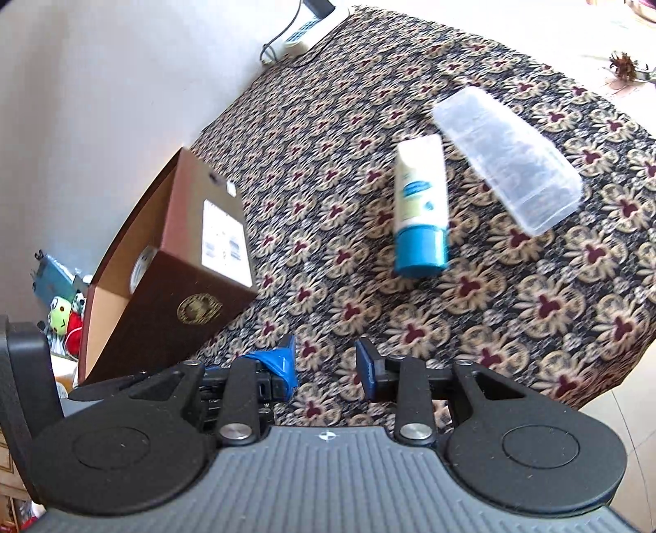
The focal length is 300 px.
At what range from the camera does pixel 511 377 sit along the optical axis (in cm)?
14.9

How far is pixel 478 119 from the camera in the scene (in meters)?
0.218

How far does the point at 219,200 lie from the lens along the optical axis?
0.349 m

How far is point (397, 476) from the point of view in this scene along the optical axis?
0.044 meters

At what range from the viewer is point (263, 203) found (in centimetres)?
37.2

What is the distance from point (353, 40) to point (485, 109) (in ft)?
1.170

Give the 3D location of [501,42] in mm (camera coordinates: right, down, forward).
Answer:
(204, -264, 243)

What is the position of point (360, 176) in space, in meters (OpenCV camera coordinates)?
(0.031, -0.088, 0.289)

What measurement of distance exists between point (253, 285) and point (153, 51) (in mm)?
649

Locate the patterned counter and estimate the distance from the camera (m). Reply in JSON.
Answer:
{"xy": [533, 311], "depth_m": 0.155}

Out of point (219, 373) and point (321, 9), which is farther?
point (321, 9)

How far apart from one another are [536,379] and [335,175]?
0.261m

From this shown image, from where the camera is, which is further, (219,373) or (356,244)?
(356,244)

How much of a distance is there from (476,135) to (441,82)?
0.336ft

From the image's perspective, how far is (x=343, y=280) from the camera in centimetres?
25.3

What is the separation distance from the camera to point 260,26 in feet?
1.779

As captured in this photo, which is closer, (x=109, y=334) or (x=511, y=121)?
(x=511, y=121)

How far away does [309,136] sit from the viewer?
0.373 meters

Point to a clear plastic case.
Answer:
[509, 160]
